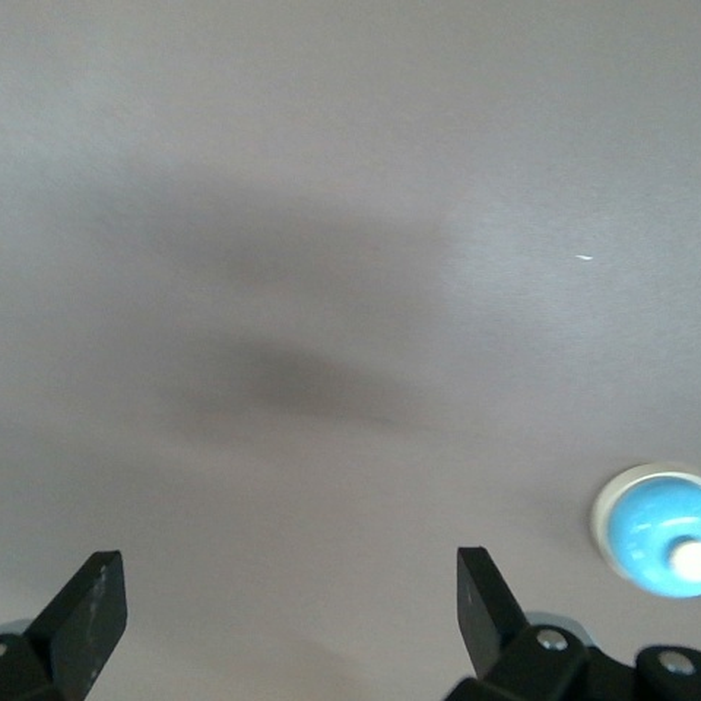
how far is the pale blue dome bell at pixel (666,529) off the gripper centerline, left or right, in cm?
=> 17.0 to the right
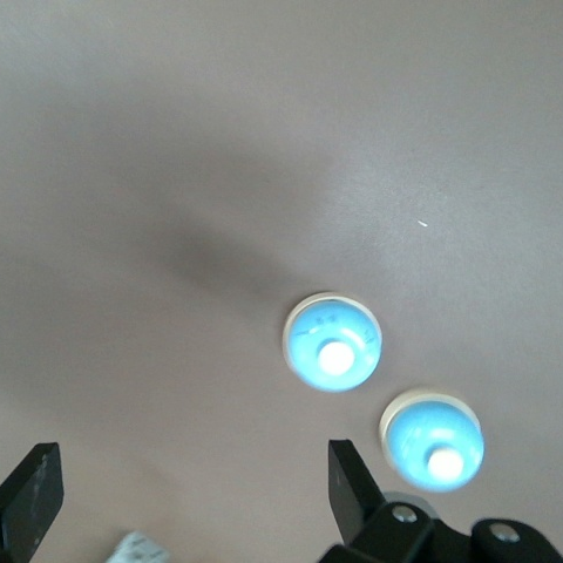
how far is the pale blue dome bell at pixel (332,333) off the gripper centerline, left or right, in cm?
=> 7.7 to the right
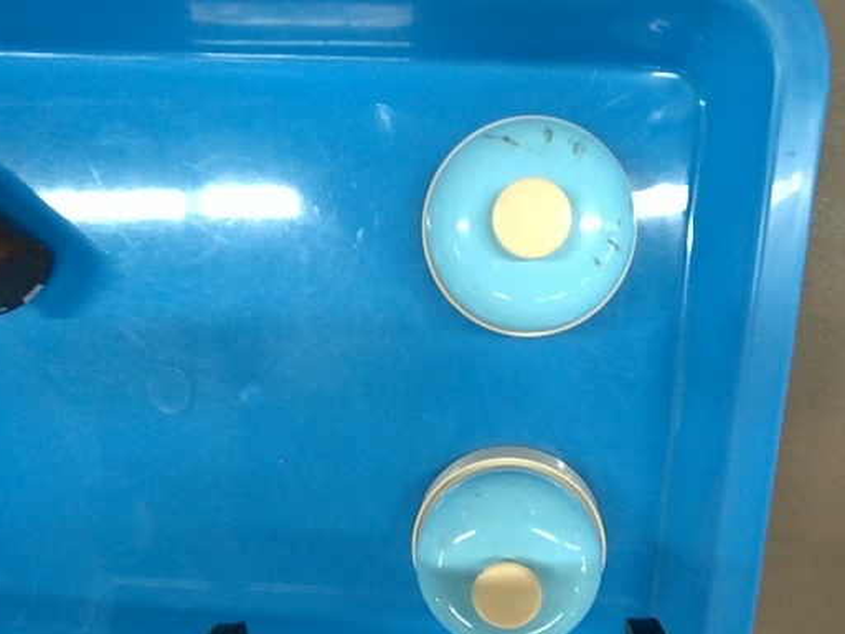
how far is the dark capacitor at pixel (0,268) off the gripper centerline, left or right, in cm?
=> 13.7 to the left
